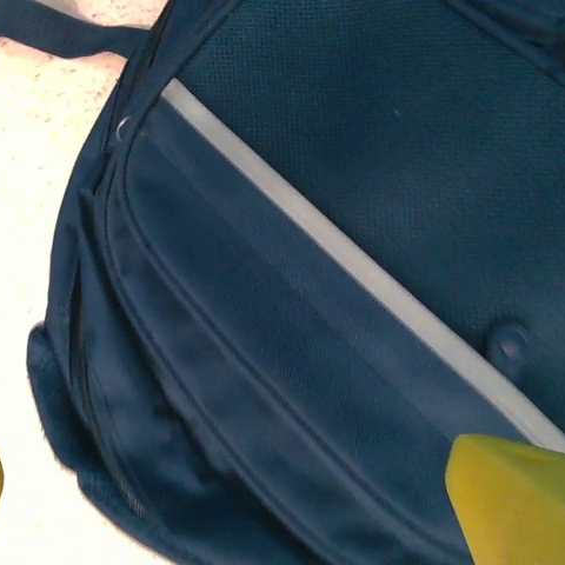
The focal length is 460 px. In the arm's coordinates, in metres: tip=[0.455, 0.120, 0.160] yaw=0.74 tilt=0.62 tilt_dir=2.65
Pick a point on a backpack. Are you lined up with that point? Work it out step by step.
Backpack: pixel (320, 276)
Going straight down, the gripper lands at: (274, 402)
Gap right in the picture ≈ 0.019 m
Gap up in the picture ≈ 0.049 m
Picture right, in the arm's axes = (cos(yaw), sin(yaw)) = (cos(0.74), sin(0.74)) = (0.738, 0.674)
Picture up, in the arm's axes = (-sin(yaw), cos(yaw)) = (-0.674, 0.738)
Move = gap right × picture right + gap up × picture up = 0.019 × (0.738, 0.674) + 0.049 × (-0.674, 0.738) = (-0.019, 0.049) m
New position = tip + move = (0.455, 0.120) + (-0.019, 0.049) = (0.436, 0.169) m
Length of the move = √((-0.019)² + 0.049²) = 0.053 m
Lined up (within 0.02 m)? 0.053 ≥ 0.02, so no
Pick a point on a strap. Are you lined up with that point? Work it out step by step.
Strap: pixel (27, 22)
Going straight down, the gripper lands at: (274, 402)
Gap right in the picture ≈ -0.143 m
Gap up in the picture ≈ 0.209 m
Picture right, in the arm's axes = (cos(yaw), sin(yaw)) = (cos(0.74), sin(0.74)) = (0.738, 0.674)
Picture up, in the arm's axes = (-sin(yaw), cos(yaw)) = (-0.674, 0.738)
Move = gap right × picture right + gap up × picture up = -0.143 × (0.738, 0.674) + 0.209 × (-0.674, 0.738) = (-0.246, 0.058) m
New position = tip + move = (0.455, 0.120) + (-0.246, 0.058) = (0.209, 0.178) m
Length of the move = √((-0.246)² + 0.058²) = 0.253 m
Lined up (within 0.02 m)? 0.253 ≥ 0.02, so no
